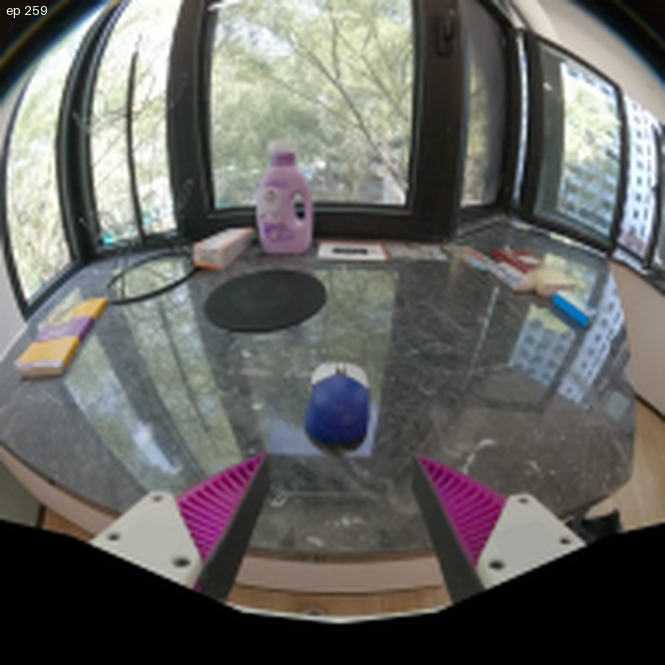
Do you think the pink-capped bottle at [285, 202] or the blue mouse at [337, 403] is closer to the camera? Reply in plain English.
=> Of the pink-capped bottle at [285, 202] and the blue mouse at [337, 403], the one in front from the camera's view is the blue mouse.
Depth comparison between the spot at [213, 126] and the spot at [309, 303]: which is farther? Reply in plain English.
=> Of the spot at [213, 126] and the spot at [309, 303], the more remote from the camera is the spot at [213, 126].
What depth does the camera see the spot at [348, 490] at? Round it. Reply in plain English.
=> The depth of the spot at [348, 490] is 24 cm.
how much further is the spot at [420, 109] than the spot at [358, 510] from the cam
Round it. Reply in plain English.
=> Taking the spot at [358, 510] as the reference, the spot at [420, 109] is farther away by 32 cm.
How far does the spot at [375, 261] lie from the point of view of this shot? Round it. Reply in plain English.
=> The distance from the camera to the spot at [375, 261] is 65 cm.
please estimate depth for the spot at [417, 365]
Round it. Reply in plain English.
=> The spot at [417, 365] has a depth from the camera of 38 cm.
